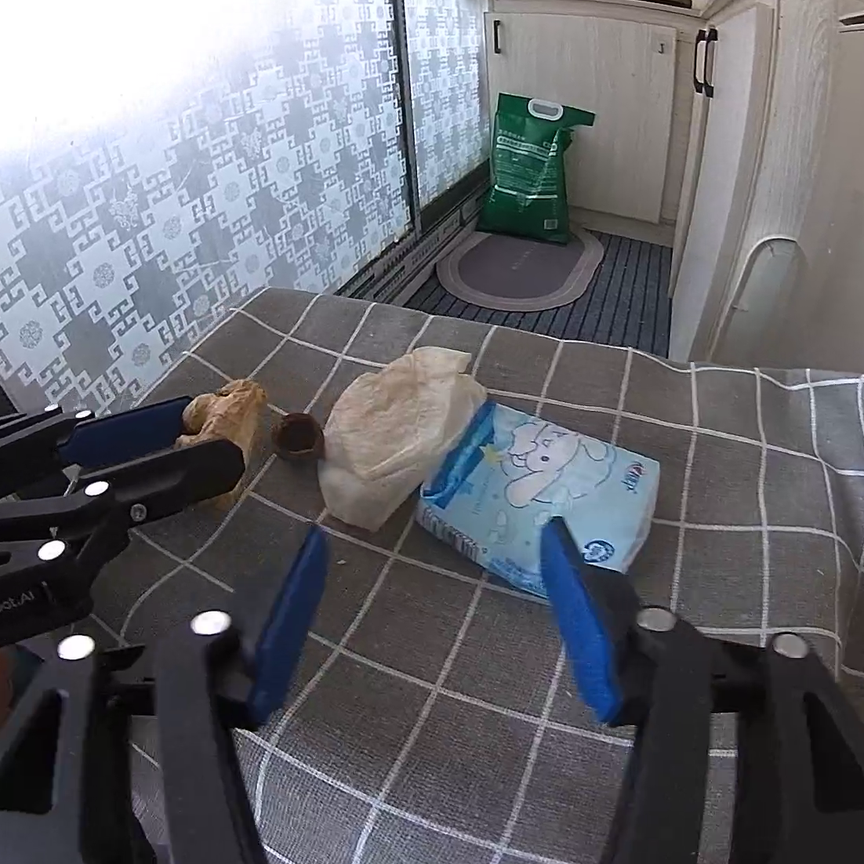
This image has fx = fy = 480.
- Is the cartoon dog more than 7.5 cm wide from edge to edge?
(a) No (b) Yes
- a
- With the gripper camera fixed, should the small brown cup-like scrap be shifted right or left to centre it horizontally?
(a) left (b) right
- b
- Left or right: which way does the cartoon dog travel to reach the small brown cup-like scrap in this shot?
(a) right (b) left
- b
